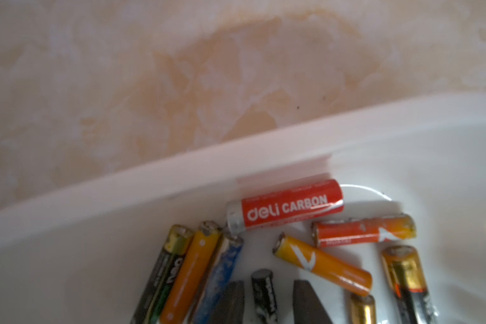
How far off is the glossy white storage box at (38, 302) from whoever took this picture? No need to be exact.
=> 4 inches
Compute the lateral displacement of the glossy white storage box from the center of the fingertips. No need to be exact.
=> 4 inches to the left
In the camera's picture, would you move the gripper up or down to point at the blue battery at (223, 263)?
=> up
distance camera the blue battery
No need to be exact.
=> 4 inches
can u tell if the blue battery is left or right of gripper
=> left
